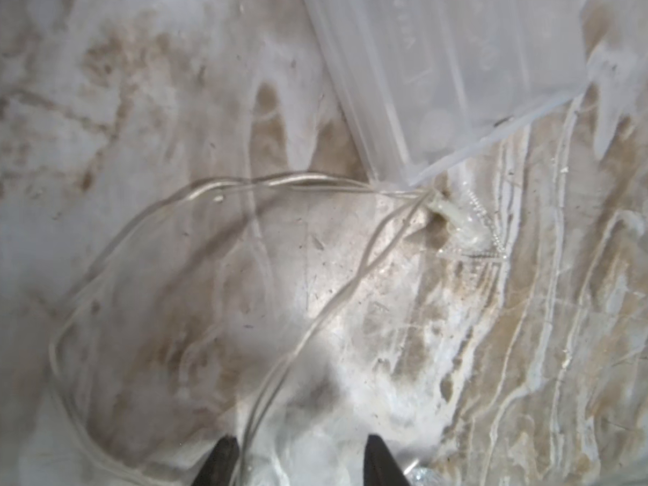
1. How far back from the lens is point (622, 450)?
I'd estimate 15.8cm.
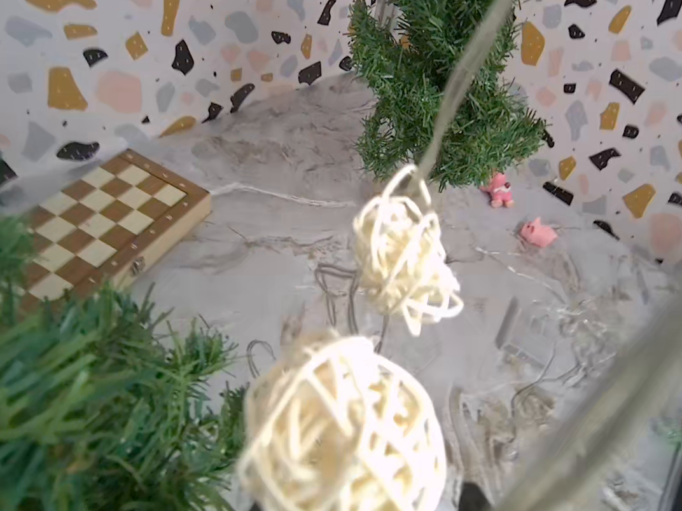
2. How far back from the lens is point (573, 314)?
I'd estimate 54.0cm.
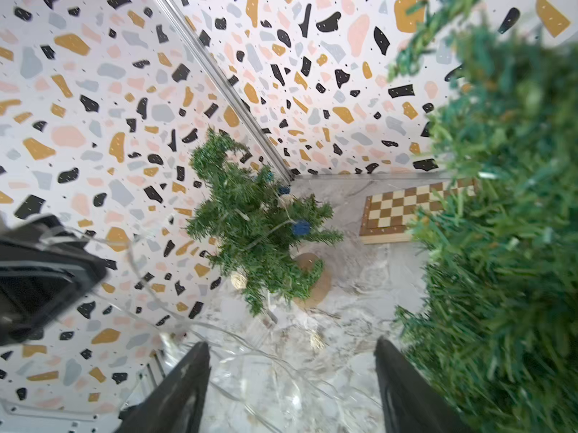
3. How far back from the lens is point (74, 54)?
I'd estimate 59.5cm.
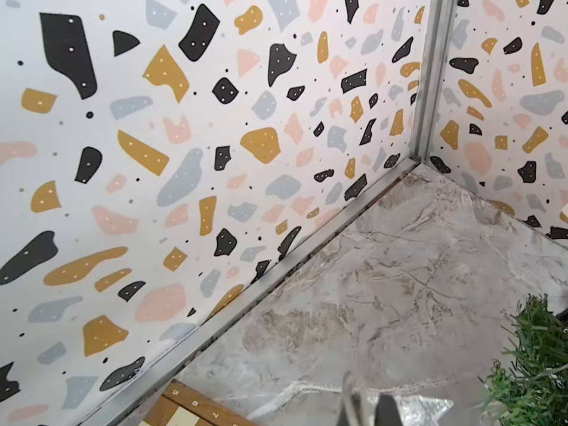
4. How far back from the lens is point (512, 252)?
I'd estimate 56.0cm.
